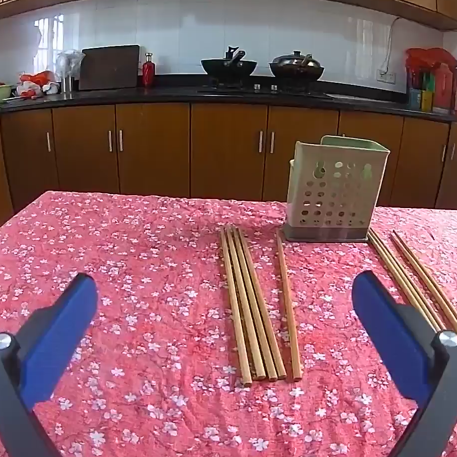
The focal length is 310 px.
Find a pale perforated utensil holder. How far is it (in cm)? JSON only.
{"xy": [335, 190], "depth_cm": 40.0}
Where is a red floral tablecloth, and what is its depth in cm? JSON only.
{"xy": [128, 265], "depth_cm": 35.7}
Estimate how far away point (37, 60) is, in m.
1.819
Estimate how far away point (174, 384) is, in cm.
20.5
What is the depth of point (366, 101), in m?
1.892
